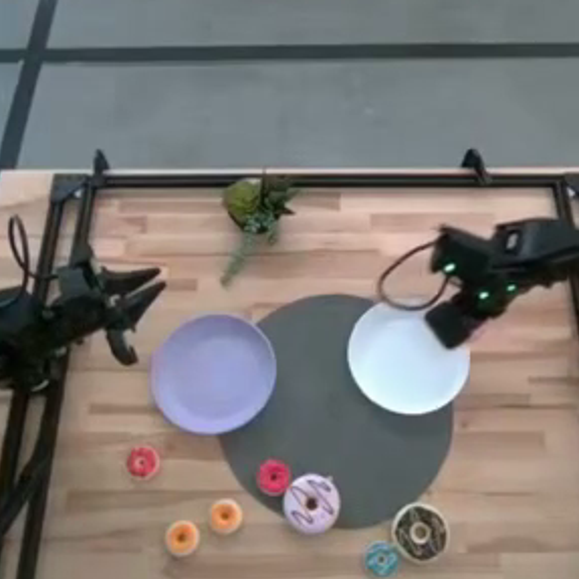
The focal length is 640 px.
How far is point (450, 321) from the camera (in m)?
0.901
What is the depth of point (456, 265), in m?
0.825
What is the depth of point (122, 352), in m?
0.832
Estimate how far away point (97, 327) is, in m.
0.879
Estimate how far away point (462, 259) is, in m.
0.820
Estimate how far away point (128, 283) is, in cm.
90.4
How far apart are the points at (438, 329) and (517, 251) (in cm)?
18.7
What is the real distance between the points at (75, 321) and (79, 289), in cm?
5.7
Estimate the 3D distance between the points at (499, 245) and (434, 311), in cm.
14.8
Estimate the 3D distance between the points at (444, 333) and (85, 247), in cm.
51.9
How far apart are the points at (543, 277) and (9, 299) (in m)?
0.649
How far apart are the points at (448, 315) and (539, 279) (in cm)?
16.8
